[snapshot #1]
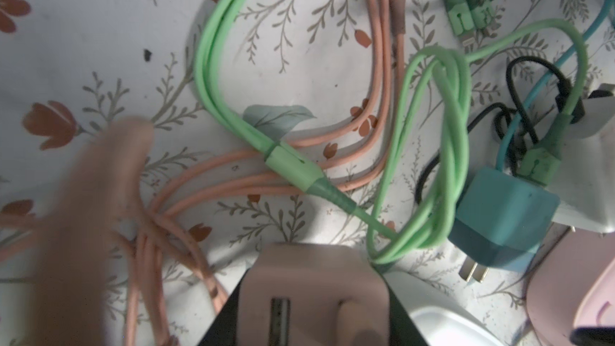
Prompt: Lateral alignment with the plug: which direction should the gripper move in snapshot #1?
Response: right

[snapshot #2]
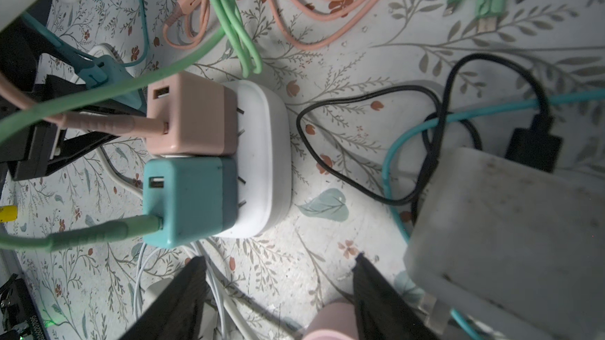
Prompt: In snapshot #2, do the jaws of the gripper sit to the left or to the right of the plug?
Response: right

